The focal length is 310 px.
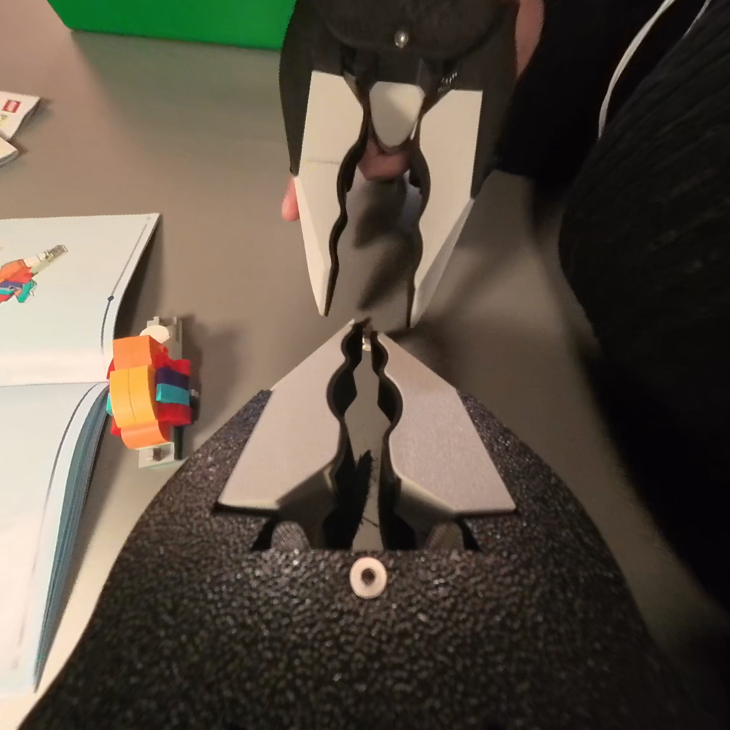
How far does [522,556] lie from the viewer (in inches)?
2.22

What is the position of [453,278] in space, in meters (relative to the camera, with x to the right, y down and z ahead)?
(0.056, -0.055, 0.195)

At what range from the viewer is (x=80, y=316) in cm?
16.7

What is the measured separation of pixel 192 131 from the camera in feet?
0.807

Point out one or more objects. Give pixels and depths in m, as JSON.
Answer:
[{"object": "colourful lego model", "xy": [150, 395], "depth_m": 0.137}, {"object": "green box", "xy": [178, 19], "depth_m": 0.281}, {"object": "open instruction booklet", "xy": [59, 316], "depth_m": 0.166}]

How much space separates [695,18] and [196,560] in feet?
1.010

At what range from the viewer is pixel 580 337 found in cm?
18.0

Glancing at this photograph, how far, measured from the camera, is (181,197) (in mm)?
219

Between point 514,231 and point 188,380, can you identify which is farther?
point 514,231

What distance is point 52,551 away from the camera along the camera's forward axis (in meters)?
0.129

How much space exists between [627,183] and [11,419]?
0.305 metres

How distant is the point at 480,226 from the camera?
0.212m

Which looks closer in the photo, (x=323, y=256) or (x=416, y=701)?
(x=416, y=701)

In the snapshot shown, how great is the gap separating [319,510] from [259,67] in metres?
0.384

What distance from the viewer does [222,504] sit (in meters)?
0.064

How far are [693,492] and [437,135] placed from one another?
193 mm

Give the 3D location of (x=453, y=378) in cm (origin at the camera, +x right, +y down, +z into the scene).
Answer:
(4.9, 0.7, 16.9)

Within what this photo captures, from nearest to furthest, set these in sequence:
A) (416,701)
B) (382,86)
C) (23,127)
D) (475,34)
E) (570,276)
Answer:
(416,701)
(475,34)
(382,86)
(570,276)
(23,127)
